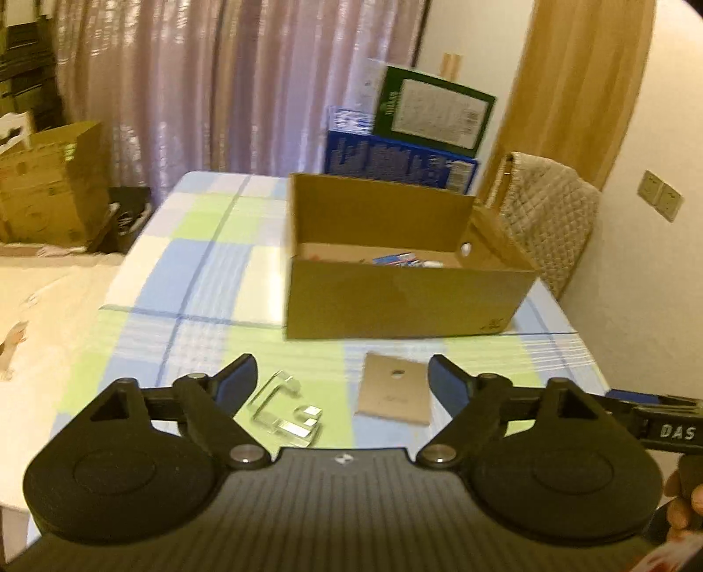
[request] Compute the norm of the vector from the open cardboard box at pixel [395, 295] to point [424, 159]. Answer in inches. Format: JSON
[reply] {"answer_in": 11.4}
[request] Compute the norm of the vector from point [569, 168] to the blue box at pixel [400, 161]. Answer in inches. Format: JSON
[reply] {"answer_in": 23.7}
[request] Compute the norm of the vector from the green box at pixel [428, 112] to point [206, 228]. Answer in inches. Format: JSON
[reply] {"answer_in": 17.1}
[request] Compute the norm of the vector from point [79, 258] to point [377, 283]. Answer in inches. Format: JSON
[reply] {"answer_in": 38.4}
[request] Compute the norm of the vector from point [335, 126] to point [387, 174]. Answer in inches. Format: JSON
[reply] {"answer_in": 4.9}
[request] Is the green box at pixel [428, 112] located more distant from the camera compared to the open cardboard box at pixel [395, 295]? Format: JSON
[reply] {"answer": true}
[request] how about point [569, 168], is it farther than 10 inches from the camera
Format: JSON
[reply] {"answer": true}
